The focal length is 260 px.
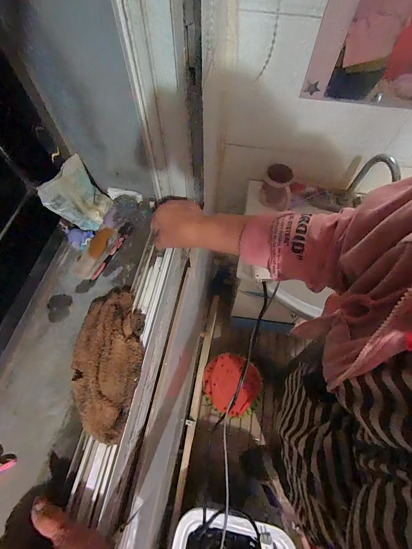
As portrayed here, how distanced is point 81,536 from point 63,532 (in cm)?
2.1

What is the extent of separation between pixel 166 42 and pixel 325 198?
25.05 inches

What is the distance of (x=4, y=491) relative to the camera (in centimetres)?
35.6

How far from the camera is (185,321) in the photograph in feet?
3.606

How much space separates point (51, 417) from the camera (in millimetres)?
408

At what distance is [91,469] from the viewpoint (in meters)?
0.361

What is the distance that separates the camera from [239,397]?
107.8cm

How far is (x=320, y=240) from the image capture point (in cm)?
34.9

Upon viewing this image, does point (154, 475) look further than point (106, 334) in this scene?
Yes

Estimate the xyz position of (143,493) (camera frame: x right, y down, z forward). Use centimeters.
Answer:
(-19.0, 66.9, 77.8)

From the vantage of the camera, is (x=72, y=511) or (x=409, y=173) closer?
(x=72, y=511)

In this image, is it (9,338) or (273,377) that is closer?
(9,338)

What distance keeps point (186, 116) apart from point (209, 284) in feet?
2.603

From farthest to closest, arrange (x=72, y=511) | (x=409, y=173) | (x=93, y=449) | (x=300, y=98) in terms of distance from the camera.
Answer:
(x=409, y=173) → (x=300, y=98) → (x=93, y=449) → (x=72, y=511)

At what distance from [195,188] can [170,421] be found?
32.47 inches

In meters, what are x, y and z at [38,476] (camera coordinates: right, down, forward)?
(-0.242, 0.292, 0.368)

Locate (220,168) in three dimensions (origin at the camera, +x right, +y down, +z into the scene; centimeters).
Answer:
(4.5, -34.1, 81.8)

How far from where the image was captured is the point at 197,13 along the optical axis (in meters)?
0.314

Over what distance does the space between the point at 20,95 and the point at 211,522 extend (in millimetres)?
1104

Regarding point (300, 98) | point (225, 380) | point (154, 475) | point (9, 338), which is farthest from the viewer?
point (225, 380)

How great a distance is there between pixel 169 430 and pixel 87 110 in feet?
3.201

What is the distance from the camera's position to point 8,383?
0.430 metres

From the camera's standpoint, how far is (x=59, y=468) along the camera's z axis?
14.87 inches
